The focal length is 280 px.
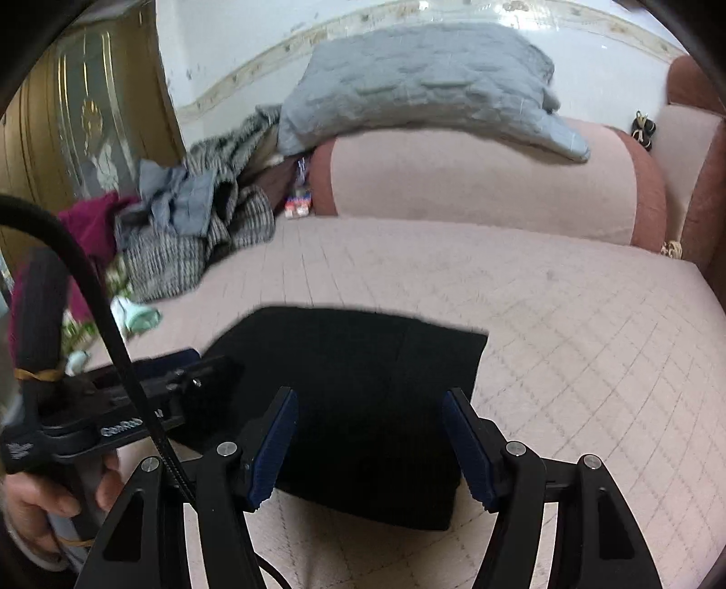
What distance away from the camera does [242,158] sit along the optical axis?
1.644ft

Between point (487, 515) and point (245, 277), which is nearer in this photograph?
point (487, 515)

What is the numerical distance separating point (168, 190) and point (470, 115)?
632mm

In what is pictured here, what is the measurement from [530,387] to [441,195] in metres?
0.397

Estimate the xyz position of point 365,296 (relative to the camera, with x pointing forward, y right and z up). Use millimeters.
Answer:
(322, 2, 30)

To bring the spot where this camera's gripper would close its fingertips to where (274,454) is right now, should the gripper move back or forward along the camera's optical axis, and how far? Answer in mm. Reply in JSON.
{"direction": "back", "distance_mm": 45}

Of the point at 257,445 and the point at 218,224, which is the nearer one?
the point at 257,445

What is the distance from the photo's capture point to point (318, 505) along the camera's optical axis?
156 mm

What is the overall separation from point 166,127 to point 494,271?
1.396 meters

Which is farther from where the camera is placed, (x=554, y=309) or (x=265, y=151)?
(x=265, y=151)

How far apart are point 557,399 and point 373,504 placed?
0.513 ft

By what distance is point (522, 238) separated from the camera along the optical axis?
376 millimetres

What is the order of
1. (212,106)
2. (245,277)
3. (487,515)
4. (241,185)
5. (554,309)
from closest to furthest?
(487,515) → (554,309) → (245,277) → (241,185) → (212,106)

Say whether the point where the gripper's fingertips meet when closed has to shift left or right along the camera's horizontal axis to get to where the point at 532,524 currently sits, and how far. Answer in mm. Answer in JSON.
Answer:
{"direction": "right", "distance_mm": 38}

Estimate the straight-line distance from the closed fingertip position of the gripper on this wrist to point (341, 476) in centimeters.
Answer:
7.1

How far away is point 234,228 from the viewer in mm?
529

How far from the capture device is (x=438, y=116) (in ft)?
1.282

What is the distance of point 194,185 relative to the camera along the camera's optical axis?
45.2 cm

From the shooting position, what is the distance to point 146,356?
0.309 meters

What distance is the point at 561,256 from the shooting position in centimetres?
31.7

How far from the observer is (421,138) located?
43.9cm

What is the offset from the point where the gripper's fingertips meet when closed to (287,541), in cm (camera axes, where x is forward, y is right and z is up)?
(0.7, -5.1, -10.6)

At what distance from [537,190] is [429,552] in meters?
0.508

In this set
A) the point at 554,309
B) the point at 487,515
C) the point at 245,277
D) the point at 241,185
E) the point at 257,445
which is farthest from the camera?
the point at 241,185

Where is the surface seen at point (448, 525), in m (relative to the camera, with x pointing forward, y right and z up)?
(0.132, 0.051, -0.123)

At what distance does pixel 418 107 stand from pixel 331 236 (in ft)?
0.976

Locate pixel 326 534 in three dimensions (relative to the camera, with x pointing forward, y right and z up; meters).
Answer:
(0.139, -0.024, -0.135)
